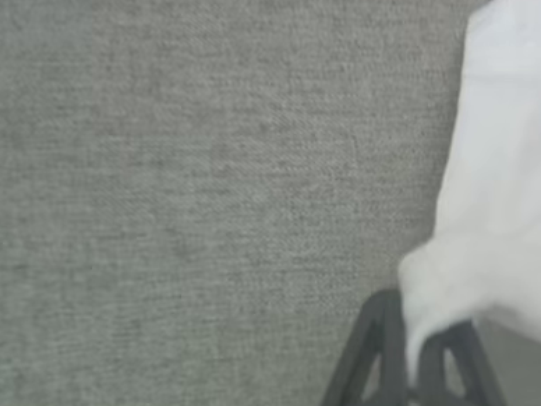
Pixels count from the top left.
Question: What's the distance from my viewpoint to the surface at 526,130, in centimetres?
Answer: 15.3

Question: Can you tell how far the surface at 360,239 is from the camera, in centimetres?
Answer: 15.6

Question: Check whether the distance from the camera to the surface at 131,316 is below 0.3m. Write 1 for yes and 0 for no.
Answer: 1

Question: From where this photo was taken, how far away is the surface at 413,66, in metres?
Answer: 0.171

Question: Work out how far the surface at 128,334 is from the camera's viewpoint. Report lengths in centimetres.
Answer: 15.1

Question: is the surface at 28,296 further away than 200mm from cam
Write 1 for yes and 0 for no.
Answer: 0

